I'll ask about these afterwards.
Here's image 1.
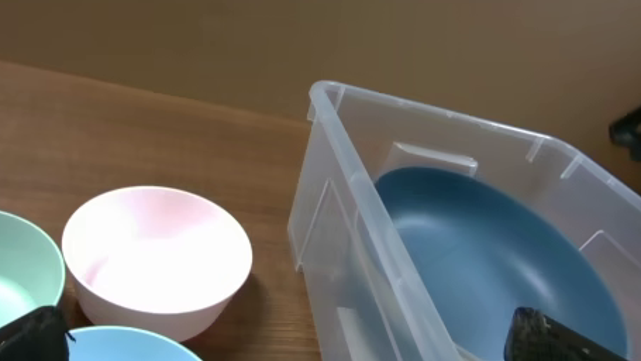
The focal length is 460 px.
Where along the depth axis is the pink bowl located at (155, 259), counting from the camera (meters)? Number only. 0.335
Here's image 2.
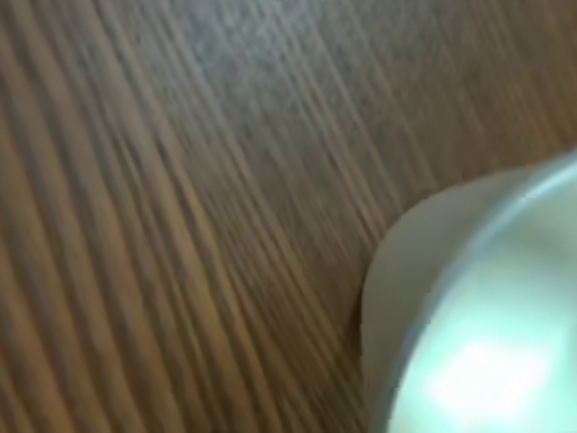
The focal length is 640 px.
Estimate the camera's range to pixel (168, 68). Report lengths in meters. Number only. 0.155
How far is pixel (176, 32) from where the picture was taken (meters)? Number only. 0.155
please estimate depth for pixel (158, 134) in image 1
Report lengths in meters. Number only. 0.493
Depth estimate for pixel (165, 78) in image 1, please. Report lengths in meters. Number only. 0.573
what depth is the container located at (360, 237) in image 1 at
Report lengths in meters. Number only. 0.256
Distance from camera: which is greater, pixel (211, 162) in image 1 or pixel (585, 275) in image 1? pixel (211, 162) in image 1
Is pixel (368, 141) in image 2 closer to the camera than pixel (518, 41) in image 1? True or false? True.
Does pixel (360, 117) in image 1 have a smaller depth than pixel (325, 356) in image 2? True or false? False.
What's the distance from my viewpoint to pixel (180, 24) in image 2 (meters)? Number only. 0.154
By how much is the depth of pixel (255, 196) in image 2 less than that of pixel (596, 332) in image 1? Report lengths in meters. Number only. 0.192
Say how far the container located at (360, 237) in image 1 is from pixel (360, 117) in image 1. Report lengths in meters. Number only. 0.171
